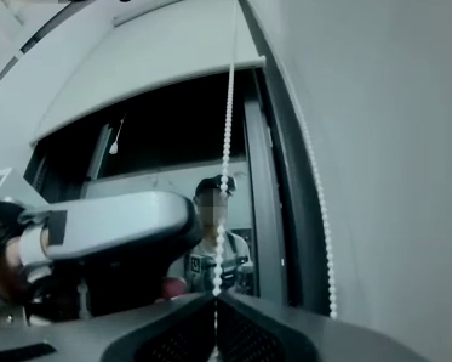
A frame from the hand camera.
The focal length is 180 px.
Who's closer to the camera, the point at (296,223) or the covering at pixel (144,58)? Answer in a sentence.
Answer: For the point at (296,223) versus the covering at pixel (144,58), closer to the camera is the point at (296,223).
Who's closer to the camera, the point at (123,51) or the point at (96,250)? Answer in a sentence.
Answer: For the point at (123,51) versus the point at (96,250), closer to the camera is the point at (96,250).
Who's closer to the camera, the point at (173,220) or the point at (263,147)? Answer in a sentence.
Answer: For the point at (173,220) versus the point at (263,147), closer to the camera is the point at (173,220).
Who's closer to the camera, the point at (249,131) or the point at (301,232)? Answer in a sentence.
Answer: For the point at (249,131) versus the point at (301,232), closer to the camera is the point at (301,232).
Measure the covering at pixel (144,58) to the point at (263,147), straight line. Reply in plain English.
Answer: Straight-line distance, the covering at pixel (144,58) to the point at (263,147): 0.456 m.
